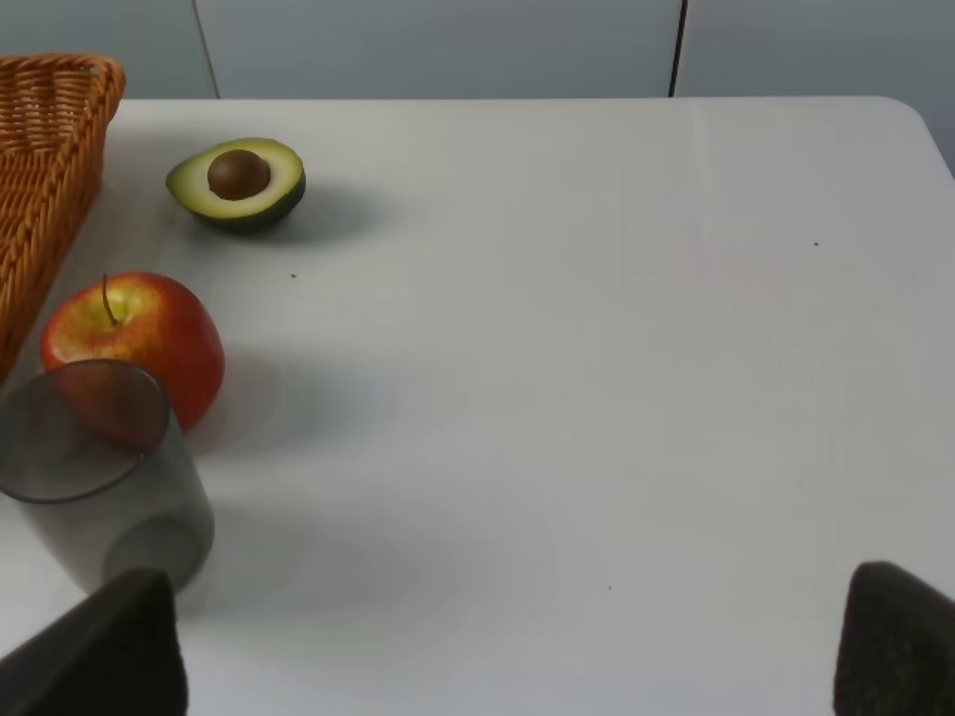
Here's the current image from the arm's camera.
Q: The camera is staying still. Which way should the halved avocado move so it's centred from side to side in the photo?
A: Right.
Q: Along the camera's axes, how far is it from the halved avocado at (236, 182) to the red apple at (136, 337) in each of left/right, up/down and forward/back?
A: Left 1.2 cm; down 9.7 cm; back 12.7 cm.
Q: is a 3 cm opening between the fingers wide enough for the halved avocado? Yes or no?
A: No.
